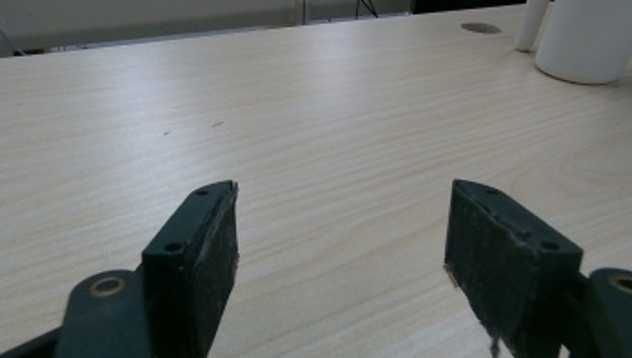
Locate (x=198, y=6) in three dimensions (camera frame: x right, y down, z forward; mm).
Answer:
(-406, -599, 1353)

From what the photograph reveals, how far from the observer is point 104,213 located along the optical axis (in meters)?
0.182

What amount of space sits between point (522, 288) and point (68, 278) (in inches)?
6.21

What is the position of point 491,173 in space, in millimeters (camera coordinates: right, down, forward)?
(99, -3, 223)

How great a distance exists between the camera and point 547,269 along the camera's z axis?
0.069 m

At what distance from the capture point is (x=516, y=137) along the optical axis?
259 millimetres

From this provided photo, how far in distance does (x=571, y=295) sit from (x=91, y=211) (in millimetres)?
189

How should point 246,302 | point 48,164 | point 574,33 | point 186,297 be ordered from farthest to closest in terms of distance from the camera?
point 574,33
point 48,164
point 246,302
point 186,297

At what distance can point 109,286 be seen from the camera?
0.217 ft

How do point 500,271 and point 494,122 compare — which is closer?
point 500,271

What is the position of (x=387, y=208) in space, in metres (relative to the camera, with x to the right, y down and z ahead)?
(0.035, 0.014, 0.195)

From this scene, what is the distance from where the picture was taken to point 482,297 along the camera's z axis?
0.087 m

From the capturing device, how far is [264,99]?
0.291m

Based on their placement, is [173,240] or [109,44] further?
[109,44]

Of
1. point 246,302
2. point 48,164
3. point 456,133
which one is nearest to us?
point 246,302

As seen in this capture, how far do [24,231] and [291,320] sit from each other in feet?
0.416

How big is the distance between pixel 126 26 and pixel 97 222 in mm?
1336

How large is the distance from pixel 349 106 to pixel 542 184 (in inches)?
5.29

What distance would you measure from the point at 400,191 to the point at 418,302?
0.069 metres

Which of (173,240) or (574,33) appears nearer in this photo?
(173,240)

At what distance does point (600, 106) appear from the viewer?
303 millimetres

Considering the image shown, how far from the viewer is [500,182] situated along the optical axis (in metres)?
0.217

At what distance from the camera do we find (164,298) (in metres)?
0.070
